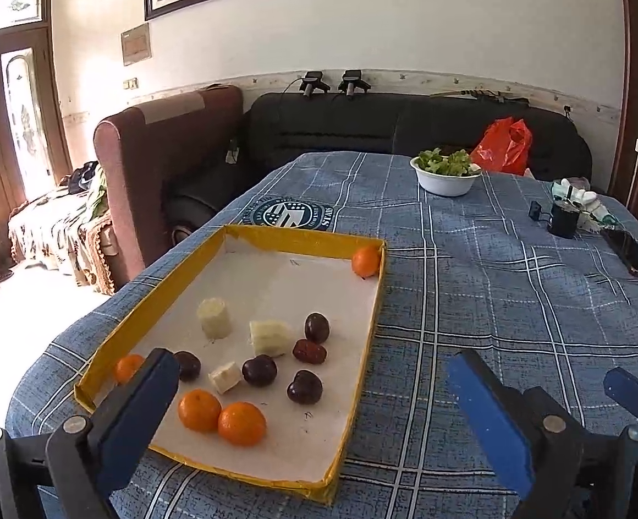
Prompt: Depth to the blue plaid tablecloth located at 508,301, please. Give it in m. Use a full sentence.
Response: Relative to the camera, the blue plaid tablecloth located at 508,301 sits at a depth of 0.368 m.

Prompt: Depth to the spot at pixel 341,280, please. Give it in m. Use a full sentence.
Response: Relative to the camera, the spot at pixel 341,280 sits at a depth of 0.417 m.

Prompt: Depth to the spot at pixel 371,274, please. Give it in m. Use a full sentence.
Response: Relative to the camera, the spot at pixel 371,274 sits at a depth of 0.409 m.

Prompt: Depth to the spot at pixel 337,184, please. Give it in m. Use a full sentence.
Response: Relative to the camera, the spot at pixel 337,184 sits at a depth of 0.684 m.

Prompt: Depth to the spot at pixel 198,437, please. Give it in m. Use a full sentence.
Response: Relative to the camera, the spot at pixel 198,437 sits at a depth of 0.232 m.

Prompt: Depth to the spot at pixel 195,339, please. Give it in m. Use a full sentence.
Response: Relative to the camera, the spot at pixel 195,339 sits at a depth of 0.329 m.

